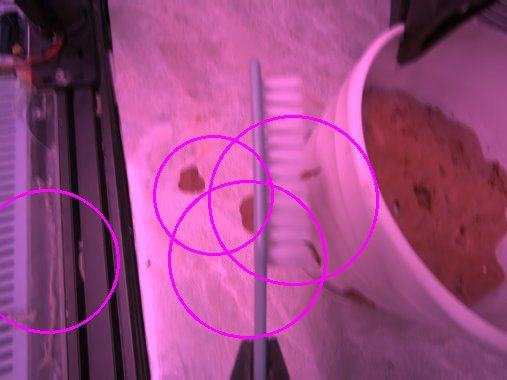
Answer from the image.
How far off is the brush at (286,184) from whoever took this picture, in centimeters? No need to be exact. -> 9
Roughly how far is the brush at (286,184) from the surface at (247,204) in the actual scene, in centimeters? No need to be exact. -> 17
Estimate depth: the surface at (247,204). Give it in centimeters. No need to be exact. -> 25
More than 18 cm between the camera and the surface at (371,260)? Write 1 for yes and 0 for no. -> 0
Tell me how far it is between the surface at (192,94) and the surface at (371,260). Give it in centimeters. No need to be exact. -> 25
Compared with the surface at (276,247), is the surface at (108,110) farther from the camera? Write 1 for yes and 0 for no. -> 1
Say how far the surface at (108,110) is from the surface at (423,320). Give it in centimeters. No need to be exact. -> 32
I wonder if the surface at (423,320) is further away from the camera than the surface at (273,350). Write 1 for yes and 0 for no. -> 1
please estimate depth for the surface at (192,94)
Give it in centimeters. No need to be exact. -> 26
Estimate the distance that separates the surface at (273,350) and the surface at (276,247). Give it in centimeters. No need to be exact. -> 3
